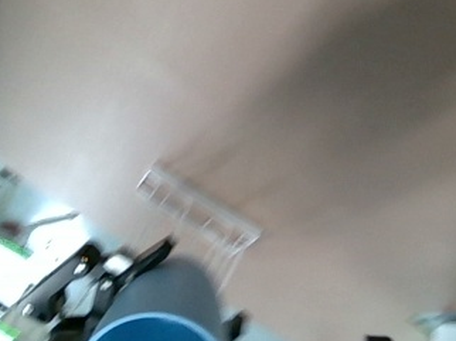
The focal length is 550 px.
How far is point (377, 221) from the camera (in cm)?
77.6
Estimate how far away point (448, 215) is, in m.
0.689
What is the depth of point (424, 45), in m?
0.497
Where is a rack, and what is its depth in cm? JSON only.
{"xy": [198, 207], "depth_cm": 98.2}
